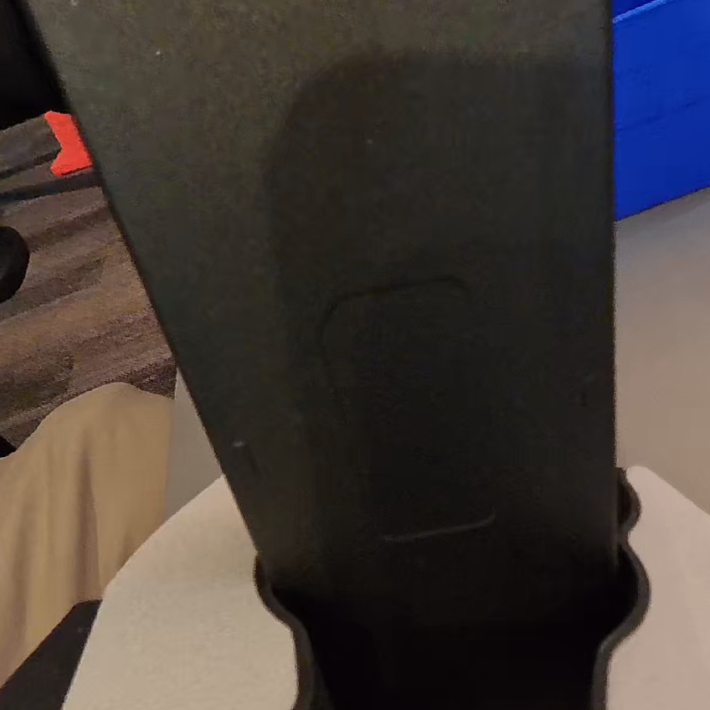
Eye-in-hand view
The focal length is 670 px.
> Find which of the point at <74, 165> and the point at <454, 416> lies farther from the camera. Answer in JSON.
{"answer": "point at <74, 165>"}
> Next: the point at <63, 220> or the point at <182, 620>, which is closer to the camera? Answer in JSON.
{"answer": "point at <182, 620>"}
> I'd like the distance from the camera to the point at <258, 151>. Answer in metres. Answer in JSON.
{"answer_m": 0.068}
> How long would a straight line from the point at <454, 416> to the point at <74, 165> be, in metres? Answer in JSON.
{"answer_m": 3.011}
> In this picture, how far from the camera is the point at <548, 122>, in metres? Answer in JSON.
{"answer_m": 0.066}
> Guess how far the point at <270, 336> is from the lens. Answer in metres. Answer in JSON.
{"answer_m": 0.074}
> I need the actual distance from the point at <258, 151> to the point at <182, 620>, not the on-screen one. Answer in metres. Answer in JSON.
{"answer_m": 0.055}
